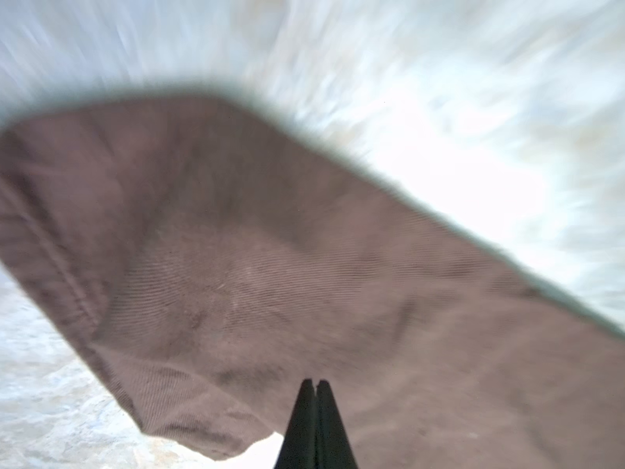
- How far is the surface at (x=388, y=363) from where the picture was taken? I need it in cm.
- It's 16.1 centimeters away.
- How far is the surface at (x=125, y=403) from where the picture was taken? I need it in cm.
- It's 14.9 centimeters away.
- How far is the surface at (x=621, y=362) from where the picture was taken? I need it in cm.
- It's 19.7 centimeters away.
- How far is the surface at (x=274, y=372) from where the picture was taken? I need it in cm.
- It's 15.1 centimeters away.
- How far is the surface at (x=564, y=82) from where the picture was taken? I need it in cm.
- It's 10.7 centimeters away.
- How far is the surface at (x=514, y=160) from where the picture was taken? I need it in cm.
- It's 11.8 centimeters away.
